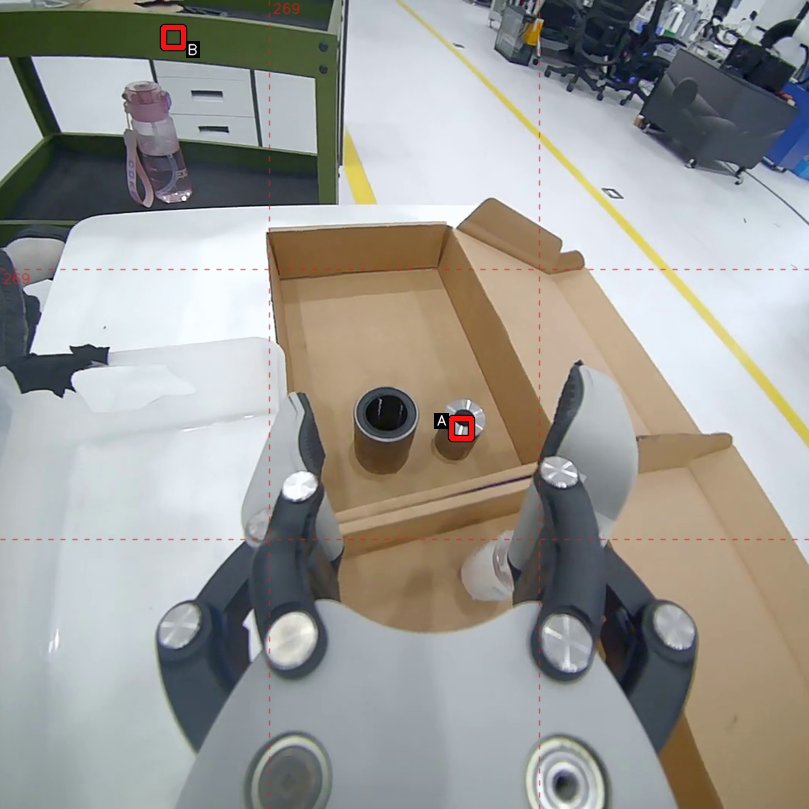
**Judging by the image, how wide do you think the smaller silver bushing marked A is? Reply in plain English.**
To fit around the smaller silver bushing marked A, the fingers should spread 37 mm.

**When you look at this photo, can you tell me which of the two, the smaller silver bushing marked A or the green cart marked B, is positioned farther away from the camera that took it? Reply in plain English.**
Ranking the smaller silver bushing marked A and the green cart marked B by depth, the farther comes out as the green cart.

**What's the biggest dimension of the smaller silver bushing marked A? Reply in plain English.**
Judging from the image, the smaller silver bushing marked A is about 62 mm long.

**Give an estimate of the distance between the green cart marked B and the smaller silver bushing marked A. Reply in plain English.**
The 3D distance between the green cart marked B and the smaller silver bushing marked A comes to 620 mm.

